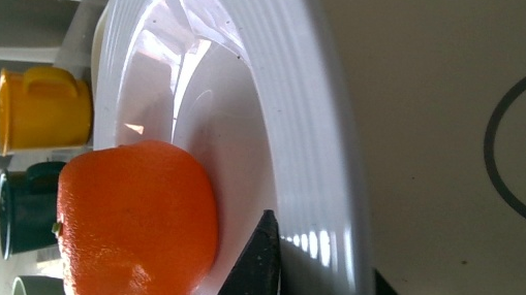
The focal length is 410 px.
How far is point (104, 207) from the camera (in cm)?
14.2
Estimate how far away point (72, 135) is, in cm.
36.2
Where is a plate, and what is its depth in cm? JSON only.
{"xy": [220, 68], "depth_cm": 16.0}
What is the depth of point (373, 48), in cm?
11.4
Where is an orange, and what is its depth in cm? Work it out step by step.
Location: (137, 233)
Edge pixels: (59, 242), (216, 219)
Size in the image = √((216 − 59)² + (242 − 219)²) = 159 px
Physical size ≈ 5.7 cm
Depth = focal length × physical size / size in the image = 410 × 5.7 / 159 = 14.7 cm
